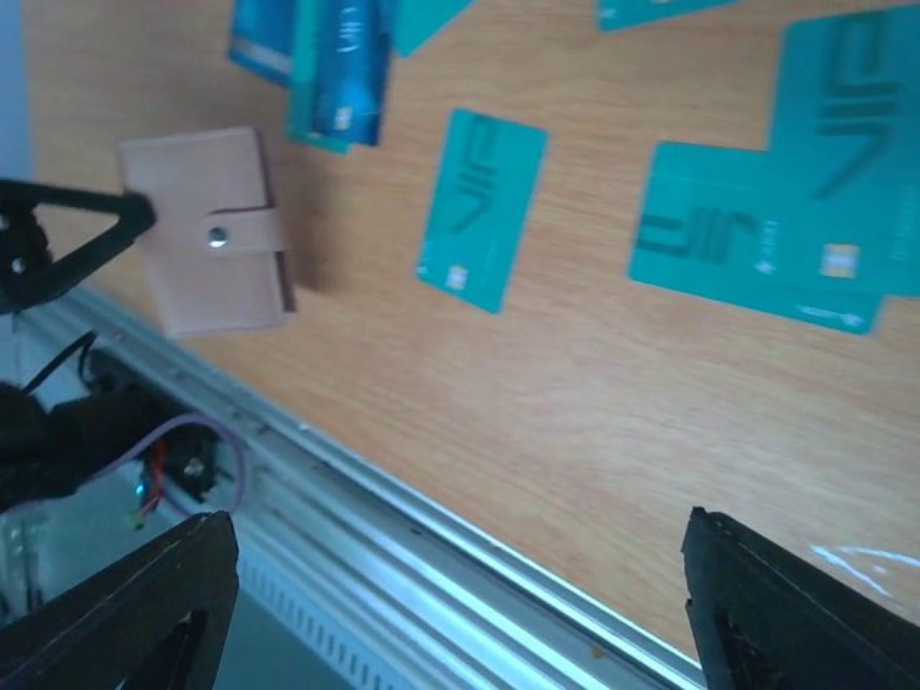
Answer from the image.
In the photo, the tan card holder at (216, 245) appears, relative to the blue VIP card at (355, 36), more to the left.
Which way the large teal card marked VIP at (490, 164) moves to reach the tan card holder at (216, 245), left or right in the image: left.
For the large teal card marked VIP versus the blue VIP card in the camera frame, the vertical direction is down.
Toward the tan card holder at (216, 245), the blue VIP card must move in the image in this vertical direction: down.
